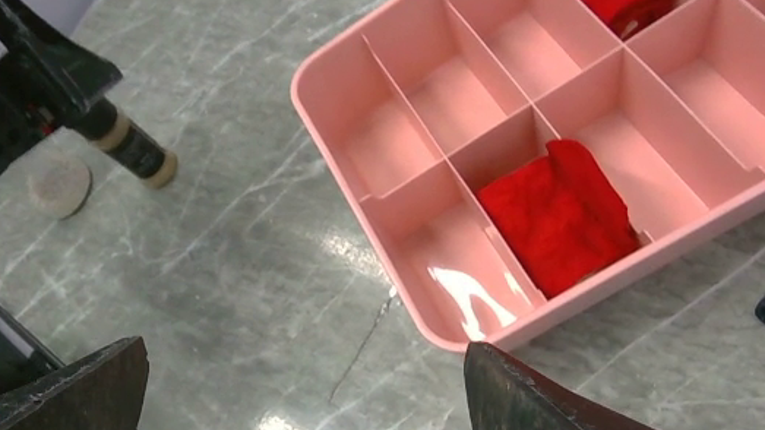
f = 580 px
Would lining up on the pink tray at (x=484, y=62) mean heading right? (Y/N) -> Y
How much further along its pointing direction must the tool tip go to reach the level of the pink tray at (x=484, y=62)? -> about 11.1 inches
